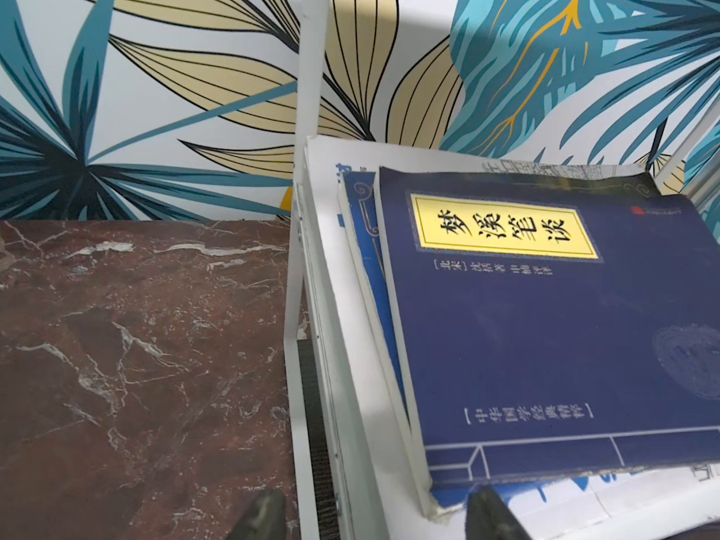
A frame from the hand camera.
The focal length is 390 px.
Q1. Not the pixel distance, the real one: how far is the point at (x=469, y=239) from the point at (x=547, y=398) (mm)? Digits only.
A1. 72

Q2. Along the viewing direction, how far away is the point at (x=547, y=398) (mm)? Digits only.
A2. 132

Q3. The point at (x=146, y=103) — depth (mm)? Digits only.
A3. 371

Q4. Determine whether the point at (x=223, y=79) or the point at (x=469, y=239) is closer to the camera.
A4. point at (x=469, y=239)

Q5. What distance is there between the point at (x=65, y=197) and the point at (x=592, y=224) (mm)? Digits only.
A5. 481

